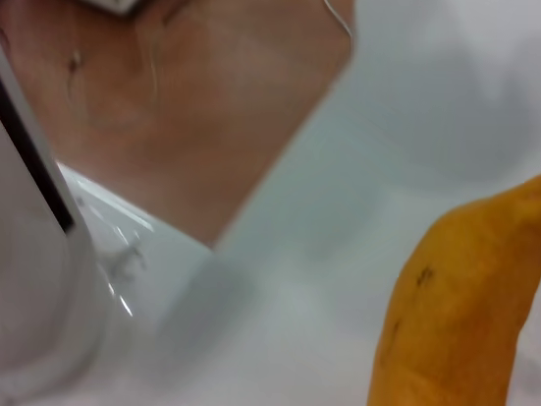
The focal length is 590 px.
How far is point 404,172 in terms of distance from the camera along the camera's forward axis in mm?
313

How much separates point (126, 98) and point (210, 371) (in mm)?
618

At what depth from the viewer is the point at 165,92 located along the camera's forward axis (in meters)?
0.826

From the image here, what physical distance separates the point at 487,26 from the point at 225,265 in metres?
0.219

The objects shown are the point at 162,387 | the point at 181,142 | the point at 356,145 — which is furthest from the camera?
the point at 181,142

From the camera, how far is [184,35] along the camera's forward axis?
88.1 centimetres

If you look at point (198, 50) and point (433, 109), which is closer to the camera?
point (433, 109)

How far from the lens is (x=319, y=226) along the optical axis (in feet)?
0.980

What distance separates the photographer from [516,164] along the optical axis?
317mm

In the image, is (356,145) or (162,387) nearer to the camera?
(162,387)

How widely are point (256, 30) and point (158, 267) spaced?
667 mm

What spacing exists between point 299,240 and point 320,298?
0.102 feet

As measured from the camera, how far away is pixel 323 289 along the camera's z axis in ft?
0.931

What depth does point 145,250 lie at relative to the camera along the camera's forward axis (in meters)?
0.294

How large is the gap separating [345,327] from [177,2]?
0.752 m

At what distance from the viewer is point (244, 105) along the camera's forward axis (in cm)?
82.3

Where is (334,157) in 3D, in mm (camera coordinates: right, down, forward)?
(34, -24, 317)

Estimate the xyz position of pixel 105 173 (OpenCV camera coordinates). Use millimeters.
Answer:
(-210, -38, 762)

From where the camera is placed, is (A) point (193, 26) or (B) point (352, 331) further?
(A) point (193, 26)

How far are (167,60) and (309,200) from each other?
61.3 centimetres

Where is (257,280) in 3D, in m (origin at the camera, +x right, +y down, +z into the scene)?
(-0.006, 0.037, 0.285)

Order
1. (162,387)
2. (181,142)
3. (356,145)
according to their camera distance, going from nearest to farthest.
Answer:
1. (162,387)
2. (356,145)
3. (181,142)

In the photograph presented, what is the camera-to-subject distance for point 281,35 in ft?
2.911
